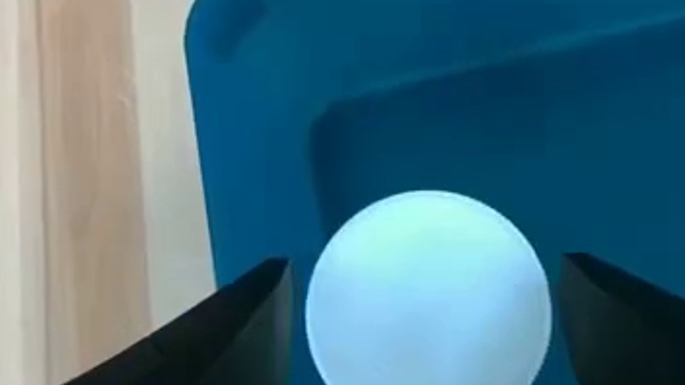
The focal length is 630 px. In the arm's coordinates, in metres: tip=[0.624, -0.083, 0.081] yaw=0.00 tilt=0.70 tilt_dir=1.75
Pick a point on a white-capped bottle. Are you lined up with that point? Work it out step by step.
White-capped bottle: at (427, 312)
Going straight down, the gripper lands at: (424, 288)
Offset right in the picture ≈ 0.001 m
Offset up in the picture ≈ -0.005 m
Picture right, in the arm's axes = (cos(yaw), sin(yaw)) = (cos(0.00), sin(0.00)) = (1.000, 0.000)
Picture up, in the arm's axes = (-sin(yaw), cos(yaw)) = (0.000, 1.000)
Move = offset right × picture right + offset up × picture up = 0.001 × (1.000, 0.000) + (-0.005) × (0.000, 1.000) = (0.001, -0.005) m
Target = tip + move = (0.624, -0.083) + (0.001, -0.005) = (0.625, -0.088) m
Length of the move = √(0.001² + (-0.005)²) = 0.005 m
Lined up (within 0.02 m)? 0.005 < 0.02, so yes
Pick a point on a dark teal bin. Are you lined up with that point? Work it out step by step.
Dark teal bin: at (670, 72)
Going straight down, the gripper lands at: (424, 288)
Offset right in the picture ≈ 0.073 m
Offset up in the picture ≈ 0.073 m
Picture right, in the arm's axes = (cos(yaw), sin(yaw)) = (cos(0.00), sin(0.00)) = (1.000, 0.000)
Picture up, in the arm's axes = (-sin(yaw), cos(yaw)) = (0.000, 1.000)
Move = offset right × picture right + offset up × picture up = 0.073 × (1.000, 0.000) + 0.073 × (0.000, 1.000) = (0.073, 0.073) m
Target = tip + move = (0.624, -0.083) + (0.073, 0.073) = (0.697, -0.010) m
Length of the move = √(0.073² + 0.073²) = 0.103 m
Lined up (within 0.02 m)? 0.103 ≥ 0.02, so no
